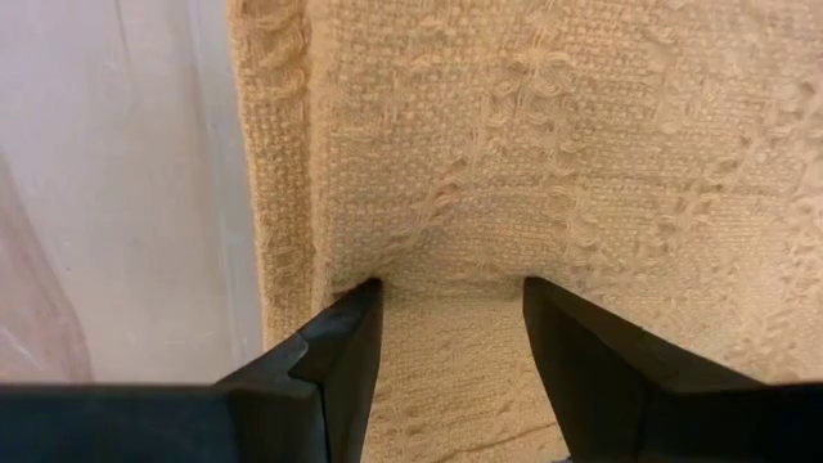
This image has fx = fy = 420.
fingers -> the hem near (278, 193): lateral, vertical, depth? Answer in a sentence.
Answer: In the tool frame, the hem near (278, 193) is offset from the fingertips by 4.0cm to the left, 3.0cm up and 0.4cm back.
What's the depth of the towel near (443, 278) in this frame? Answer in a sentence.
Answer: In camera coordinates, the towel near (443, 278) has a depth of 10.9cm.
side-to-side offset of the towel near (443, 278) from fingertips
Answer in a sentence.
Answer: With respect to the gripper tips, the lateral displacement of the towel near (443, 278) is 0.2cm to the left.
